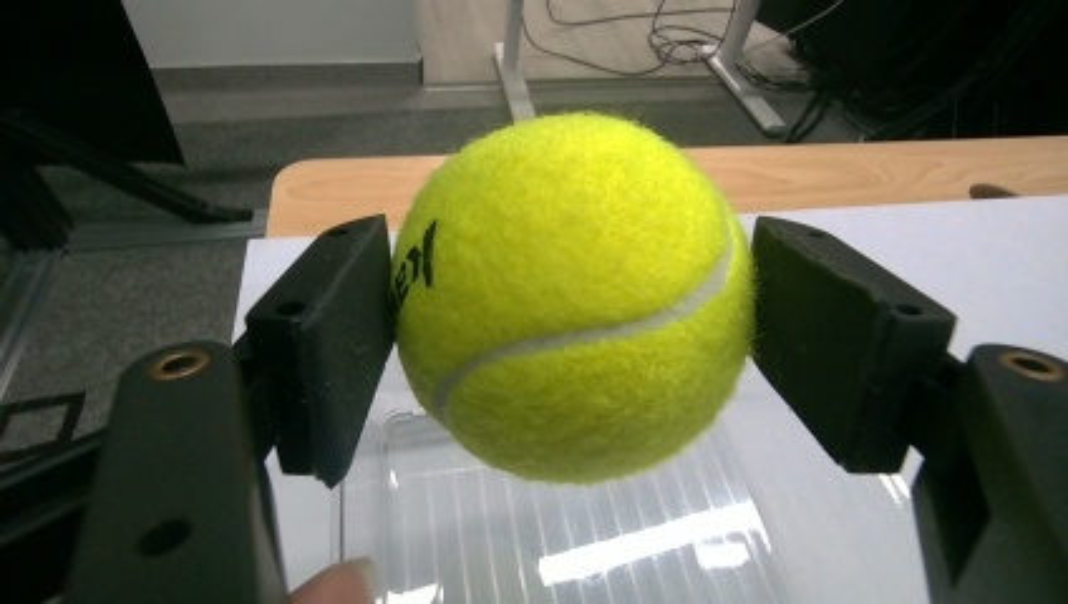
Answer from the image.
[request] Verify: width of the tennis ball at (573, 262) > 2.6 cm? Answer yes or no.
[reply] Yes.
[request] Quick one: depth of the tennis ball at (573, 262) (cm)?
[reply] 8.2 cm.
